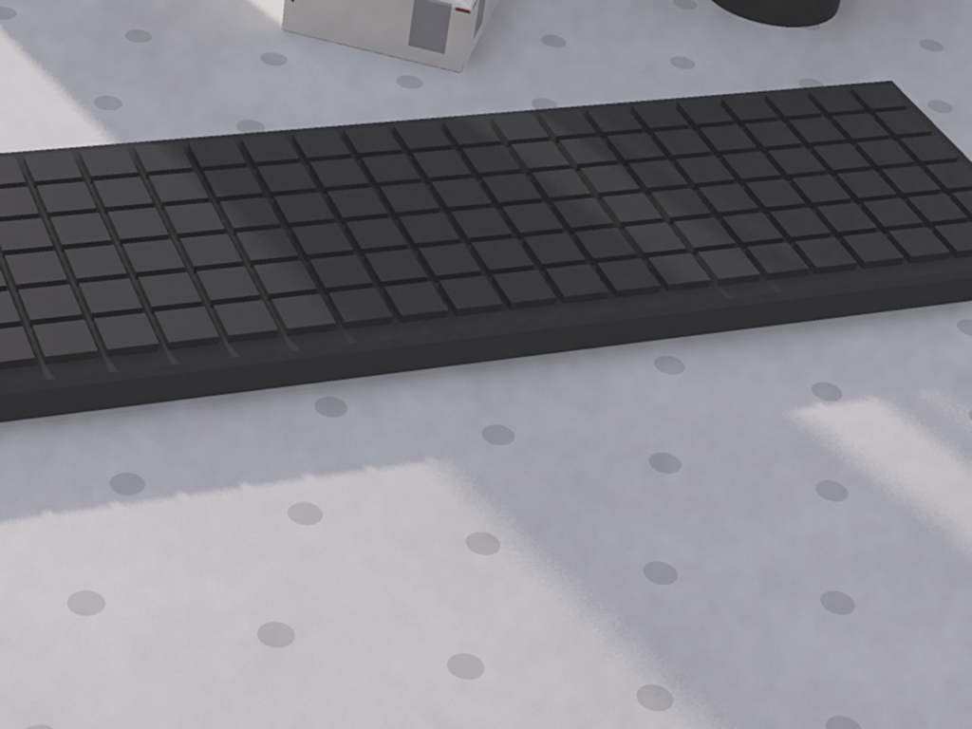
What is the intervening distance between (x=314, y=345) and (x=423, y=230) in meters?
0.07

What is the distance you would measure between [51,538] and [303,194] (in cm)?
17.9

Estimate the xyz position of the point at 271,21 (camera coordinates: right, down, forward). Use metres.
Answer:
(-0.085, -0.135, 0.916)

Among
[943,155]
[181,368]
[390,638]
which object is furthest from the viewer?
[943,155]

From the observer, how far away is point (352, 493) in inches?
27.18

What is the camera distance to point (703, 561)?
68.8cm

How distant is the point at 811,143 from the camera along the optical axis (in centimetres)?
86.5

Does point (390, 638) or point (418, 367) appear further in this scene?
point (418, 367)

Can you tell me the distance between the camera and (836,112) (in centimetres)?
88.6

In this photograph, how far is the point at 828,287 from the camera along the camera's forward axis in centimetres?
79.2

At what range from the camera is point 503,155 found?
2.709 ft

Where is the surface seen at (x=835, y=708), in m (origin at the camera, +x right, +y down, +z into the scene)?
(0.097, 0.095, 0.645)

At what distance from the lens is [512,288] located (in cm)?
75.9

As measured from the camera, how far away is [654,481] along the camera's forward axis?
71.5 centimetres

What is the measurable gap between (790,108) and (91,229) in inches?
11.05

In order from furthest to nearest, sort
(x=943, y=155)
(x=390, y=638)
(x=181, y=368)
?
1. (x=943, y=155)
2. (x=181, y=368)
3. (x=390, y=638)

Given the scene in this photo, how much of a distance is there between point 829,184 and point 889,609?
0.21 m

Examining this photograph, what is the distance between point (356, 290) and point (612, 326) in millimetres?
85

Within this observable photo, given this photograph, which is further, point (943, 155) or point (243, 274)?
point (943, 155)

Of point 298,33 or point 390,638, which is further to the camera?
point 298,33

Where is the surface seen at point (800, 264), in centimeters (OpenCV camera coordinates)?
(10.7, -3.4, 79.5)

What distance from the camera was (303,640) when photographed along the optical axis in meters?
0.64

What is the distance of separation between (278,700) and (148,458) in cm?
10.5
